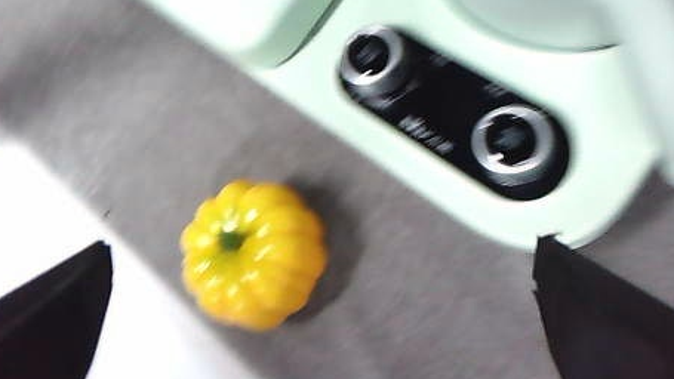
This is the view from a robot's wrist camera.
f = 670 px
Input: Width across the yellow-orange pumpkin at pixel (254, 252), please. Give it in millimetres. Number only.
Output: 81
